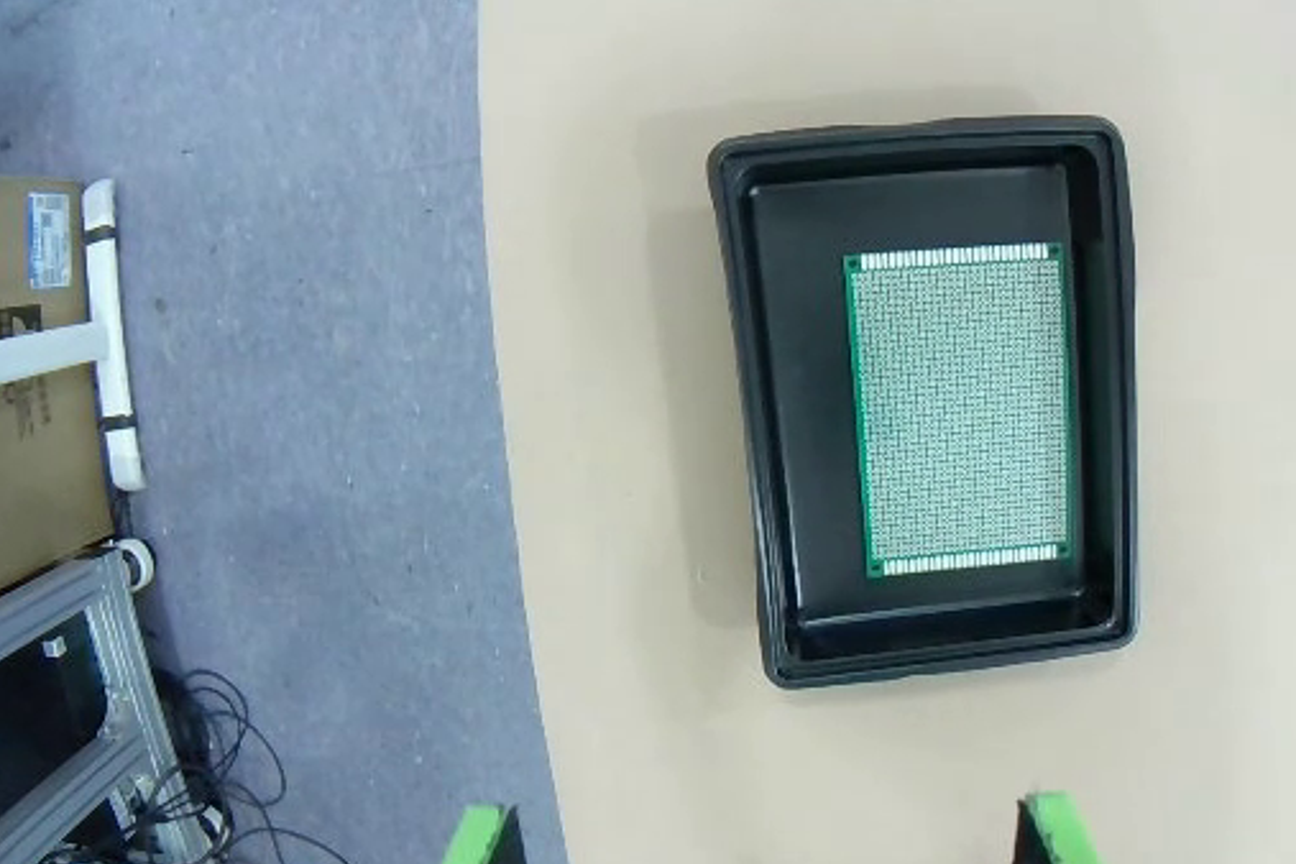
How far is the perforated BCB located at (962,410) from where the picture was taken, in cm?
approximately 32.9 cm
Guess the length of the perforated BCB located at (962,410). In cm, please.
approximately 11.8 cm
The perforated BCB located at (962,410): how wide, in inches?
approximately 3.1 in
